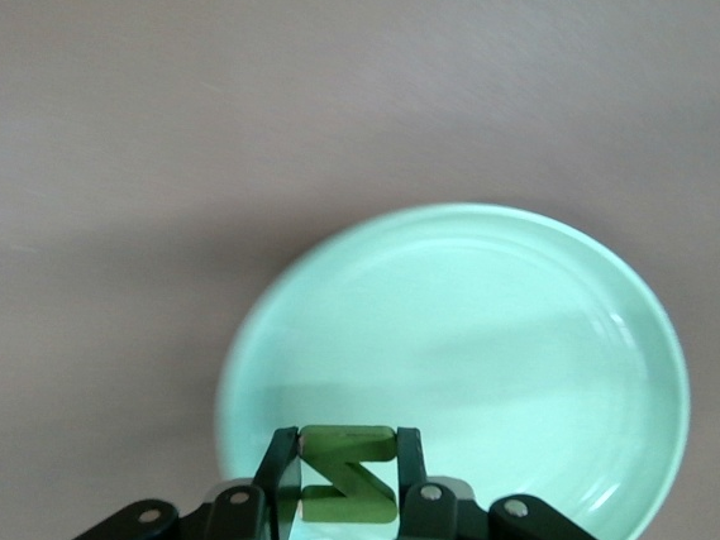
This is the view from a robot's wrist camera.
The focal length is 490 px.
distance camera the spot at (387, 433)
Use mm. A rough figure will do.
151
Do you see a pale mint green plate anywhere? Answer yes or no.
Yes.
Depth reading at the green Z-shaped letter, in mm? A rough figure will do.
145
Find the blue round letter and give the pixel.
Not found.
